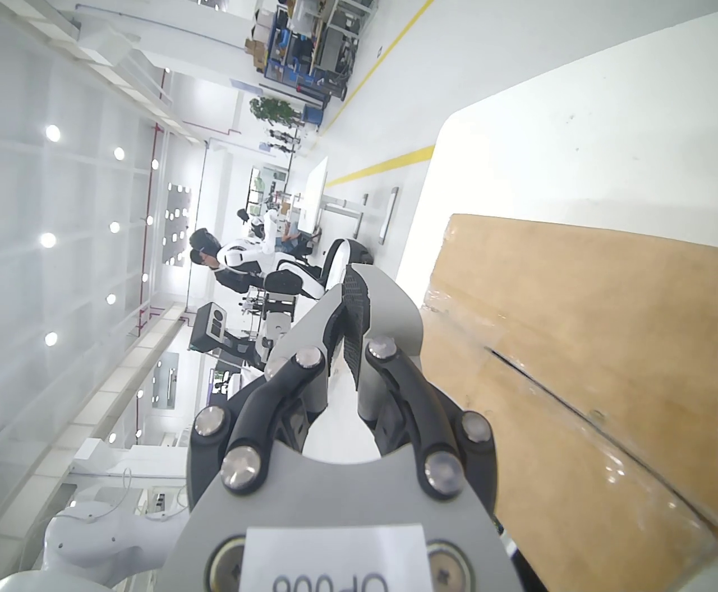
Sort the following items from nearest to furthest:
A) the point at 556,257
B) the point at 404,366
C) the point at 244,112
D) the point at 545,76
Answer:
the point at 404,366, the point at 556,257, the point at 545,76, the point at 244,112

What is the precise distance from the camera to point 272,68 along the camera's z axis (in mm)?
4567

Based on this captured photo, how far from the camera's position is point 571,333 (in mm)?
180

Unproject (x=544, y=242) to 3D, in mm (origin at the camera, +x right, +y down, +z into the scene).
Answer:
(161, -36, 209)

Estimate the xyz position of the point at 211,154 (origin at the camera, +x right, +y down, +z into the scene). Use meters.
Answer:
(-3.429, -3.331, 6.619)

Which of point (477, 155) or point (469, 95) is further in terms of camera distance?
point (469, 95)

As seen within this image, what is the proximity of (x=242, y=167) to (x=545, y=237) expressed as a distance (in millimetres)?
7804

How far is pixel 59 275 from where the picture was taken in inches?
163.18

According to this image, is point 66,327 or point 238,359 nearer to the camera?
point 238,359

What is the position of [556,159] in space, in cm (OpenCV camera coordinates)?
(30.6, -18.7, 36.9)

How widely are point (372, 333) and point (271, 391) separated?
4.0 cm

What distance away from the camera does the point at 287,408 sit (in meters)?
0.076

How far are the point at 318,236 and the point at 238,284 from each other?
6.830 ft

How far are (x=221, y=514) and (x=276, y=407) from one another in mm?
26

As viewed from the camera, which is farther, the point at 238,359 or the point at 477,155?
the point at 477,155

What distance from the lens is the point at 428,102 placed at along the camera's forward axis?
1.927 metres

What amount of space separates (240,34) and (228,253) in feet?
15.331

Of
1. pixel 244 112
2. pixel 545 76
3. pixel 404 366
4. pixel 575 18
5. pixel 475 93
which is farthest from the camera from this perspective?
pixel 244 112

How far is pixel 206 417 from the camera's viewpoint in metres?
0.070

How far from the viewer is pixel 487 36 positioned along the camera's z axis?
1.407 m

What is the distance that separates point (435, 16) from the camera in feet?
6.577

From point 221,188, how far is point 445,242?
25.402ft

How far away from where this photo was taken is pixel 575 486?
15.8 centimetres
